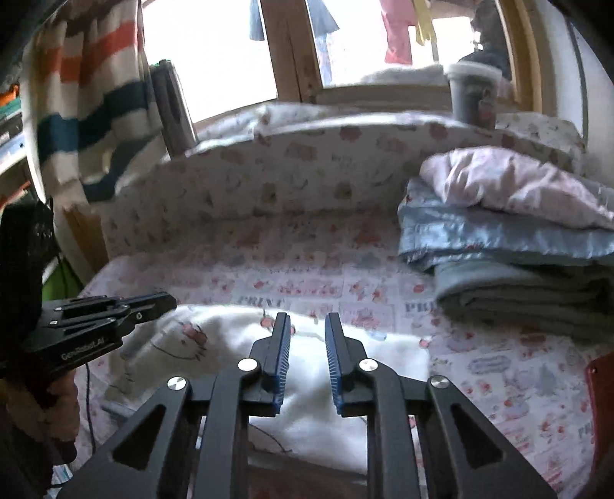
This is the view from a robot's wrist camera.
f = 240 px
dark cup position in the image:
(474, 95)
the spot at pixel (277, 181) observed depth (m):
0.362
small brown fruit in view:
False.
